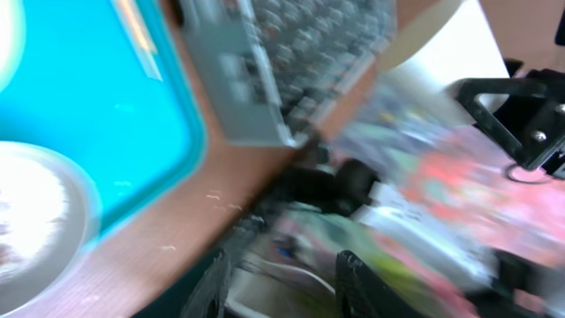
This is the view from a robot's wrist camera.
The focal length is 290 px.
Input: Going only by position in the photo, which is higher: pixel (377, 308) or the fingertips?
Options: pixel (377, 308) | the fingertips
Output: the fingertips
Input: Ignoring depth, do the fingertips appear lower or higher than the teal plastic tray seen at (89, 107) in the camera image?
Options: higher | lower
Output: lower
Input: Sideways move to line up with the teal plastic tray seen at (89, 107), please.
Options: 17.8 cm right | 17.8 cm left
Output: 17.8 cm left
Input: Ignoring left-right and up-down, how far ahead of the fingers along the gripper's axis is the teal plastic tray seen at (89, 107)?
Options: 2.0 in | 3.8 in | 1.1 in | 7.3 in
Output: 7.3 in
